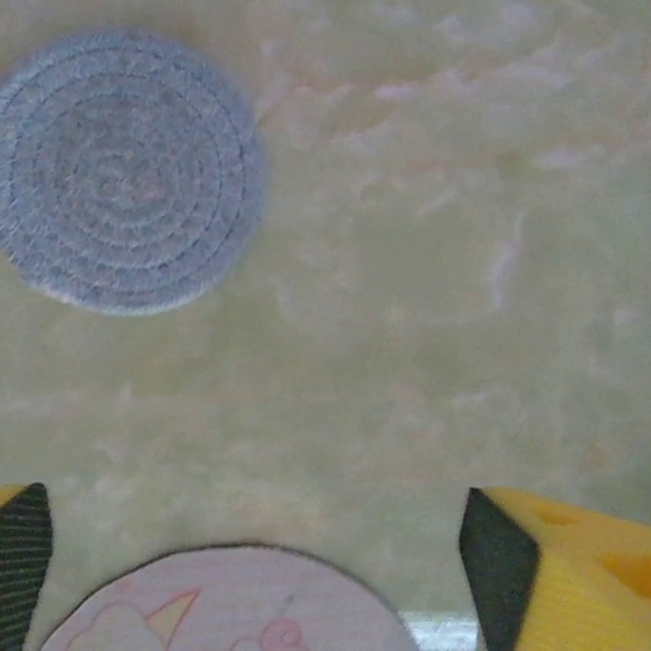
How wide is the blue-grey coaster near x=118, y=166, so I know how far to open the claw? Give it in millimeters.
Around 106 mm
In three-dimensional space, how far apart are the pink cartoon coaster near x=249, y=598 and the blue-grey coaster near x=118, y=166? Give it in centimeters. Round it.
Around 18 cm
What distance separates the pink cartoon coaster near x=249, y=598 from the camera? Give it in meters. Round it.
Around 0.23 m
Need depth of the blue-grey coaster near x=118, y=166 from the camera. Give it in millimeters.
Around 216 mm
